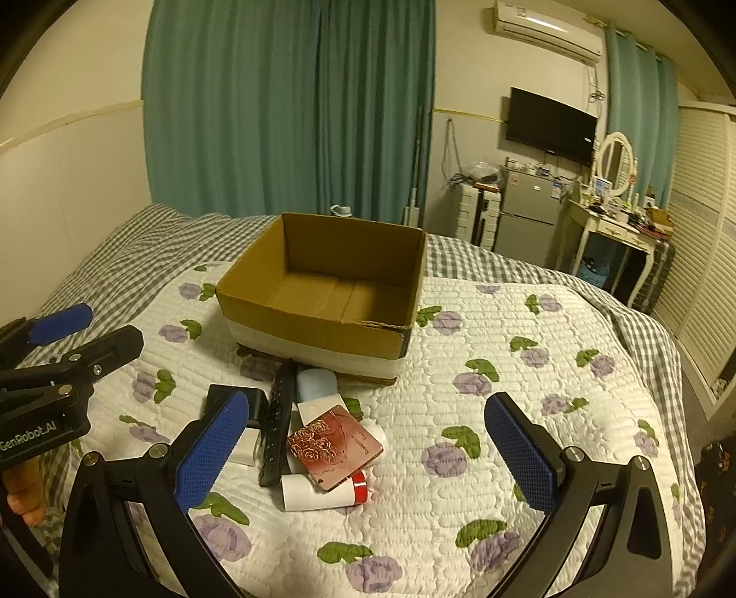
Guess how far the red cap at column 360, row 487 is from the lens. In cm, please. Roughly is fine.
22 cm
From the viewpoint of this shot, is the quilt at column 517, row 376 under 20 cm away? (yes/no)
no
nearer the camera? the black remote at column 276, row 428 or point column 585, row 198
the black remote at column 276, row 428
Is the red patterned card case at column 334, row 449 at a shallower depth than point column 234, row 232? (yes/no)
yes
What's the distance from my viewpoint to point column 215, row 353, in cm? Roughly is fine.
34 cm
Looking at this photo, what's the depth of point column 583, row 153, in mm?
1405 mm
